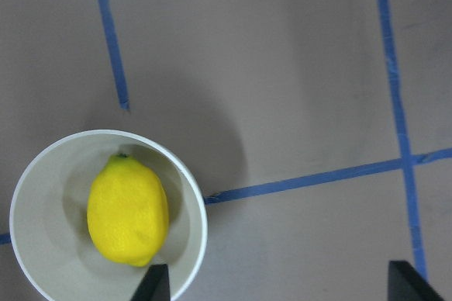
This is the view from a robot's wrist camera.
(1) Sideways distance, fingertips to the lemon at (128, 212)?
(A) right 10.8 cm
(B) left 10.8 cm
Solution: (B)
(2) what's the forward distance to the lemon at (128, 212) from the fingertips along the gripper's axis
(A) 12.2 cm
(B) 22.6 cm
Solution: (A)
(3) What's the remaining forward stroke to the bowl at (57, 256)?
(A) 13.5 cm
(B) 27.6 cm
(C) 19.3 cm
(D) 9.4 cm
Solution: (A)
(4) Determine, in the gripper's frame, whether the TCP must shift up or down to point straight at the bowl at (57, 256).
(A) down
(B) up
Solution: (A)
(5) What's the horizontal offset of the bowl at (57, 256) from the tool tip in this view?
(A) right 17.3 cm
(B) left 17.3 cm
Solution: (B)
